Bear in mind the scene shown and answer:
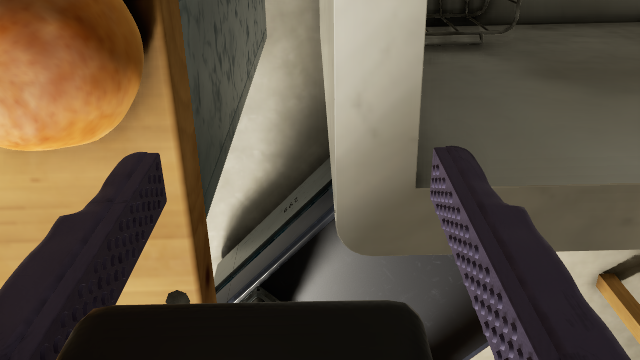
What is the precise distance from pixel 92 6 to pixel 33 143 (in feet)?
0.198

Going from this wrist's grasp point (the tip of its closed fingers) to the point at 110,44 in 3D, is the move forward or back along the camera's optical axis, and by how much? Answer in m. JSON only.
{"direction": "forward", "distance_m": 0.047}

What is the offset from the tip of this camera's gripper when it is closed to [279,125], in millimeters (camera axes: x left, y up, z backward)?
(83, 119, -1053)

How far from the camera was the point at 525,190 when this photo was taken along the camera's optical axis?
415 mm

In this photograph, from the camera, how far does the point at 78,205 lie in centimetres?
28.5

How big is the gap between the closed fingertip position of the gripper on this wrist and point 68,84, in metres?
0.102

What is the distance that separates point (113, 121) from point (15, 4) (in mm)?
61

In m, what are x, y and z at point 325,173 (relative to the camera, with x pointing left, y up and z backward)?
(-0.012, 0.014, -1.170)

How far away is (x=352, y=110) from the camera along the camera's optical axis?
15.16 inches

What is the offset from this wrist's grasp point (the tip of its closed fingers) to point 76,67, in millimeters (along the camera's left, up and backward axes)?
(84, 40, -38)

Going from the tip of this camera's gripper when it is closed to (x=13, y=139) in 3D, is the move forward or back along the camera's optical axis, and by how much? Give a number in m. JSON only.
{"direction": "forward", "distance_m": 0.050}

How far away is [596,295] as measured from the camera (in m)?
1.443

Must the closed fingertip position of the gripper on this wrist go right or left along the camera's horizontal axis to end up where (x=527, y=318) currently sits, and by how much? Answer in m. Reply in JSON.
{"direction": "right", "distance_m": 0.043}

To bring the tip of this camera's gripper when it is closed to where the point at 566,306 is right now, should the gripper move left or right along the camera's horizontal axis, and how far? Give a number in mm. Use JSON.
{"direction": "right", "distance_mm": 50}

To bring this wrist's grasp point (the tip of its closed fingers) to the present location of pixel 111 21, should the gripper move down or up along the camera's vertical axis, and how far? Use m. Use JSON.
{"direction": "up", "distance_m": 0.060}

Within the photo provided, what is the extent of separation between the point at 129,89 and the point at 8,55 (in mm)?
48

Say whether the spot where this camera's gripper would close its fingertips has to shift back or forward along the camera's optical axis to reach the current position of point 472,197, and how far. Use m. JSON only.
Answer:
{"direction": "back", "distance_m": 0.033}

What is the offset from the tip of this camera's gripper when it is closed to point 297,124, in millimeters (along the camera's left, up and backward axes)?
(43, 121, -1053)

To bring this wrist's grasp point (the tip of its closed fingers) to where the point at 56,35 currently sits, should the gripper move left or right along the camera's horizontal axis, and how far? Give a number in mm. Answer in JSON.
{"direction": "left", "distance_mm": 88}

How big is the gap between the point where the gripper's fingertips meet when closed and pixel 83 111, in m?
0.103
